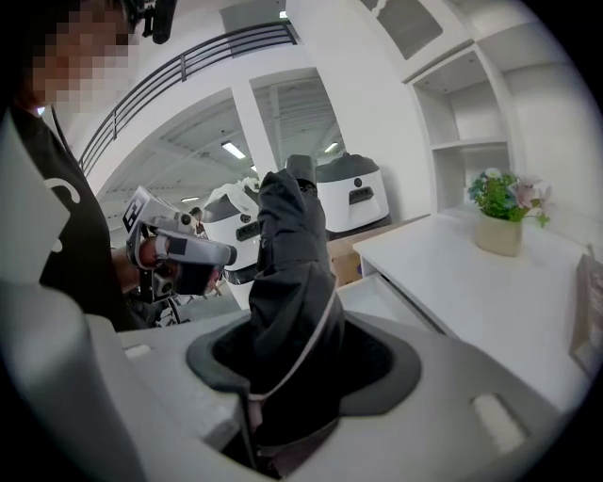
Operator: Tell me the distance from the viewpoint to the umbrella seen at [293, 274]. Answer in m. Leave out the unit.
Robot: 0.085
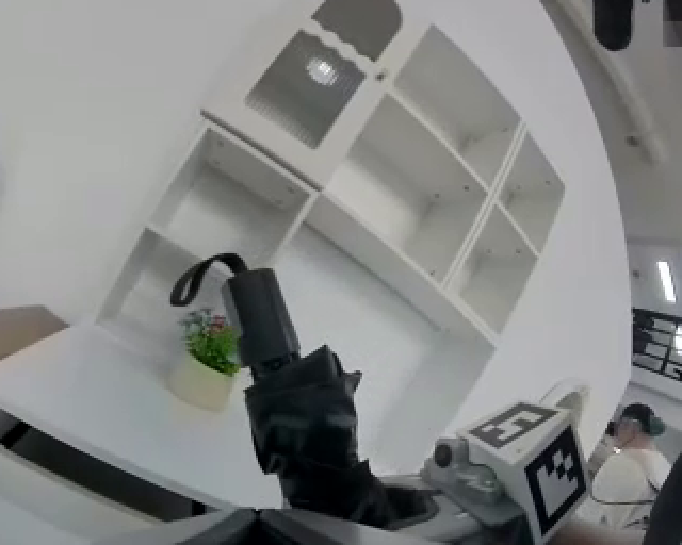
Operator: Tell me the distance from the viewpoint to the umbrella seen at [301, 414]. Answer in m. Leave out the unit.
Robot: 0.153
